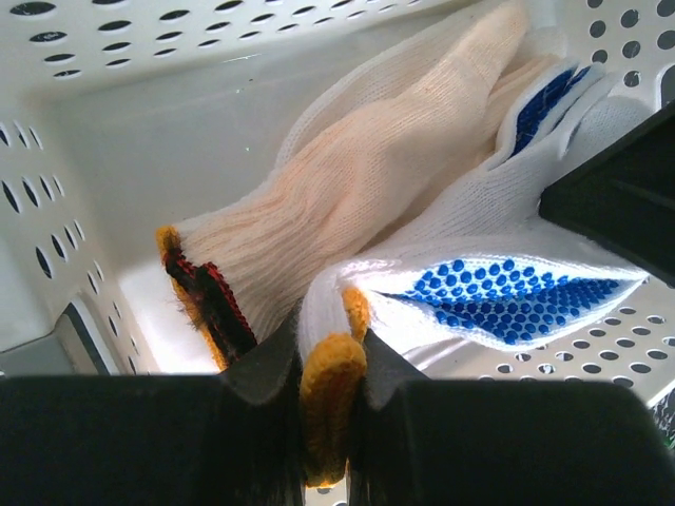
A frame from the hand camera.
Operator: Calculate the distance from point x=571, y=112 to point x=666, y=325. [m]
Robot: 0.143 m
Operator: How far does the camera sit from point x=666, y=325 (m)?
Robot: 0.230 m
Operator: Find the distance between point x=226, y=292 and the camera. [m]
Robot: 0.120 m
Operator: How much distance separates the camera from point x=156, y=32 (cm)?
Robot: 12.4 cm
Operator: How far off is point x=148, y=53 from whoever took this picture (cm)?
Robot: 13.7 cm
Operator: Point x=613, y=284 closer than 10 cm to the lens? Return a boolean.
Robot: false
